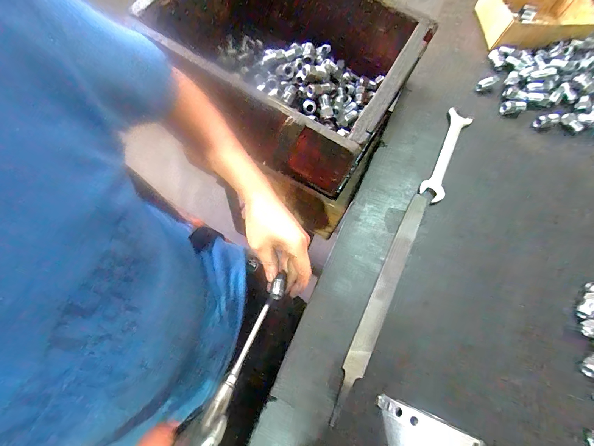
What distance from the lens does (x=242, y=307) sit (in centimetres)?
45.1

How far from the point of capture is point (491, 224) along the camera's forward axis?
408 mm

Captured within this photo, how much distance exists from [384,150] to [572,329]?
12.80 inches

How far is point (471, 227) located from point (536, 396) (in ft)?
0.666

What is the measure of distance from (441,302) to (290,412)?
224mm

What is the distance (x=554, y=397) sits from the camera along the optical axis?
0.336m

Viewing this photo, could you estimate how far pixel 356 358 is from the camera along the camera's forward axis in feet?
1.088

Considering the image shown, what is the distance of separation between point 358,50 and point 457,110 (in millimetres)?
203

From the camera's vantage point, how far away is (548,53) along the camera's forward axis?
1.648ft

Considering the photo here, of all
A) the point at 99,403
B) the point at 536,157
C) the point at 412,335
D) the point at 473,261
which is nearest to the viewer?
the point at 99,403

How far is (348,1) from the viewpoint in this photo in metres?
0.429

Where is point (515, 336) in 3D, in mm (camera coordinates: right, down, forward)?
(264, 137, 359)

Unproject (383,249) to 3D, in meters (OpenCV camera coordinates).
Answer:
(0.114, 0.035, 0.385)

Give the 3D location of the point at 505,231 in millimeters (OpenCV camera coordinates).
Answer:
(284, 12, 404)

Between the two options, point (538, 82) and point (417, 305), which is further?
point (538, 82)

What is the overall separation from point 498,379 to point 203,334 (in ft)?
1.197

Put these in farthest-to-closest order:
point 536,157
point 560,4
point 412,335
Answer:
point 560,4 → point 536,157 → point 412,335

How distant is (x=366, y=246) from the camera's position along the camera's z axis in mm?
385

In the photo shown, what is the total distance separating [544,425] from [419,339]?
0.147 m

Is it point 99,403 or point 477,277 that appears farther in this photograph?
point 477,277

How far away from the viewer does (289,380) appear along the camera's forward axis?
12.83 inches

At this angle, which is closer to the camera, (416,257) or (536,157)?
(416,257)

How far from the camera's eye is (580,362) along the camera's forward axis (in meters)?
0.349
